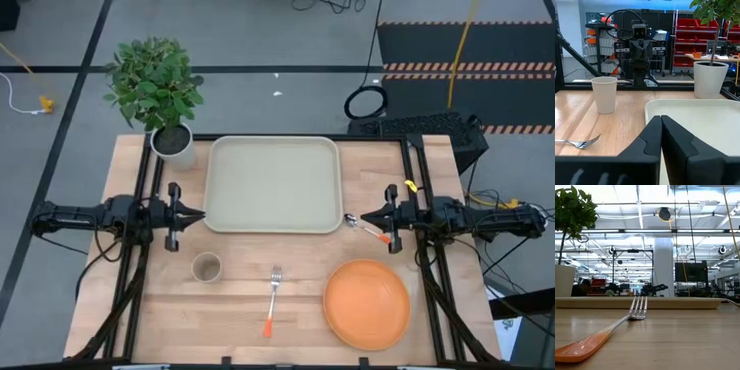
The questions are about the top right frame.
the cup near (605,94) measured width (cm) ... 6.6
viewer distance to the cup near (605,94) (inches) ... 19.6
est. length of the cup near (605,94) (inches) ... 4.7
